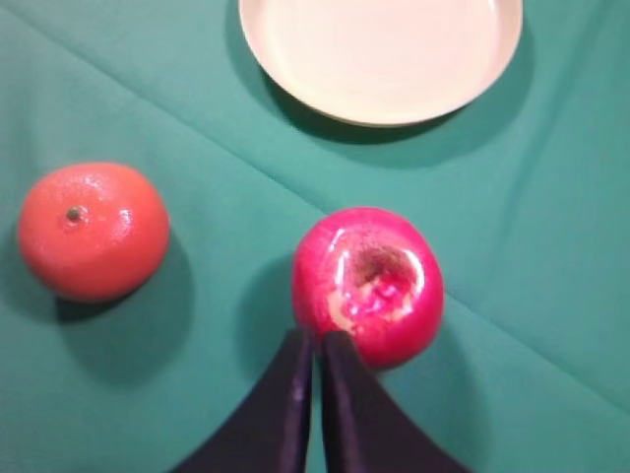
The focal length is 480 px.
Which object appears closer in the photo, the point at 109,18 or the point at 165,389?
the point at 165,389

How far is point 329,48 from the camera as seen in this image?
0.334 meters

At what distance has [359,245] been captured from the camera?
0.732 feet

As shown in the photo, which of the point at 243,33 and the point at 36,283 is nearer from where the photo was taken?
the point at 36,283

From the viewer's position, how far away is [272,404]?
8.3 centimetres

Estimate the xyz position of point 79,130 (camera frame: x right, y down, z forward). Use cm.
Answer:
(-15.3, -6.4, 32.0)

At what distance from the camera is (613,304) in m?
0.283

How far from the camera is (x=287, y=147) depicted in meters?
0.315

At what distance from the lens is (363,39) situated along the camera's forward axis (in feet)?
1.104

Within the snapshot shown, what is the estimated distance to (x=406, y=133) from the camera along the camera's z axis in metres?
0.318

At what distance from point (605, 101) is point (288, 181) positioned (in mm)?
216

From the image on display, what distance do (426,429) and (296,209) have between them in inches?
5.70

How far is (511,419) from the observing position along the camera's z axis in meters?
0.264

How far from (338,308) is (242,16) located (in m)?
0.215

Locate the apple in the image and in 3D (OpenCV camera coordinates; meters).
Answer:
(367, 284), at (0.025, 0.026, 0.223)

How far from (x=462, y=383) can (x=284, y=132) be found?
186 mm

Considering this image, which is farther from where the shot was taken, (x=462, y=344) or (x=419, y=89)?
(x=419, y=89)

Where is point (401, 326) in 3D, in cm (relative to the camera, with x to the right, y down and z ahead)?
(3.8, 4.3, 21.3)
